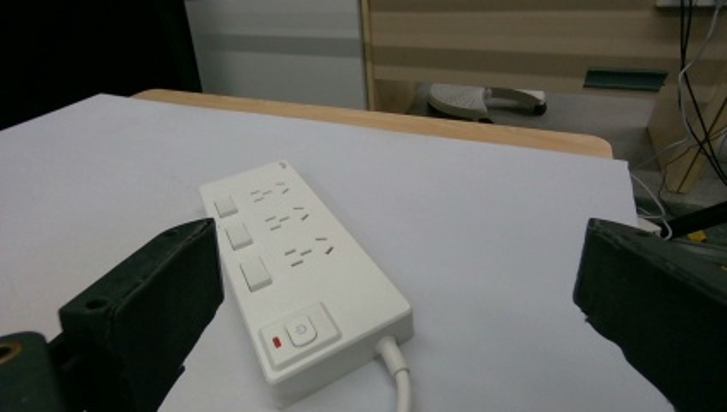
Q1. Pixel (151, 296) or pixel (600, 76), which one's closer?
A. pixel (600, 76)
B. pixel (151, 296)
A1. B

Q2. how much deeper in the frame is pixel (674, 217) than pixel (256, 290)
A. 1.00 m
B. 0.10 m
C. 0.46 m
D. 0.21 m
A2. A

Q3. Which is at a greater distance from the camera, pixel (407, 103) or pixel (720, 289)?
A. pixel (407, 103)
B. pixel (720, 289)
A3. A

